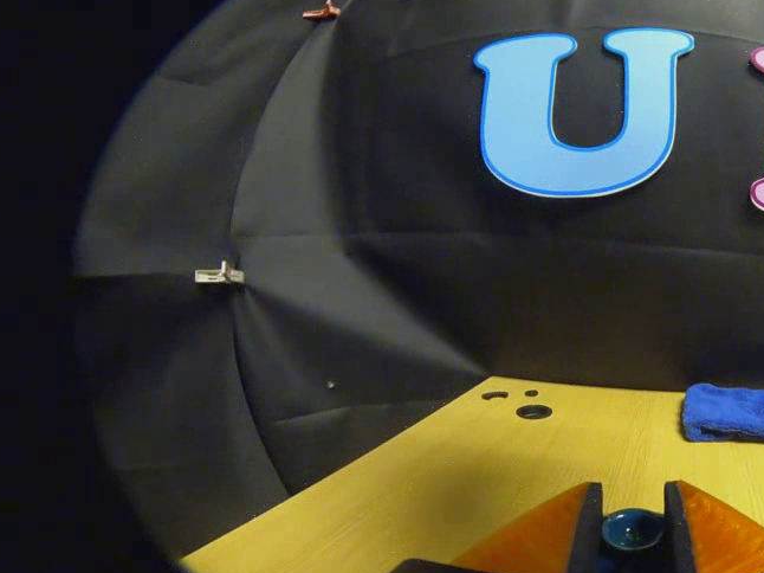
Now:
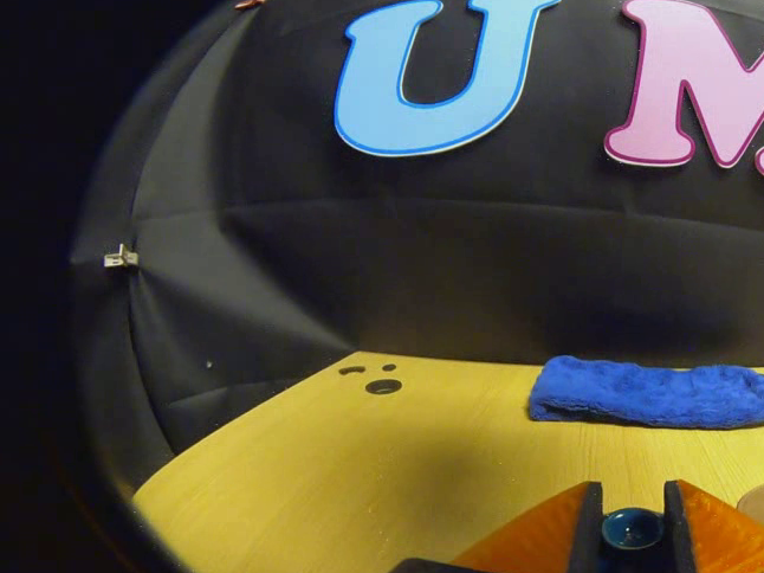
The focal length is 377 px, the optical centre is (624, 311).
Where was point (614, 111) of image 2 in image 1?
[756, 162]
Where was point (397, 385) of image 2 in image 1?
[547, 410]
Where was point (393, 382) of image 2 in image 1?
[542, 408]
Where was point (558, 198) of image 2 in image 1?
[710, 241]
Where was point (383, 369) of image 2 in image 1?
[527, 395]
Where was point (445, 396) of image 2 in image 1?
[598, 420]
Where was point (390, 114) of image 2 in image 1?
[545, 154]
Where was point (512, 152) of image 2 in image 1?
[667, 198]
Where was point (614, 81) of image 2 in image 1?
[751, 131]
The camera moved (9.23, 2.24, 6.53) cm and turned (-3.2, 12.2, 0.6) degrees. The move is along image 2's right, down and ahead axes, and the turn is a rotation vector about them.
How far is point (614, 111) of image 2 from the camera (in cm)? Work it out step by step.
In image 1: (756, 162)
Lens distortion: too large to triangulate
Depth ≈ 41.7 cm
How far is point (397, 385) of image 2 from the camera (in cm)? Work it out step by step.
In image 1: (547, 410)
Lens distortion: too large to triangulate
Depth ≈ 46.0 cm
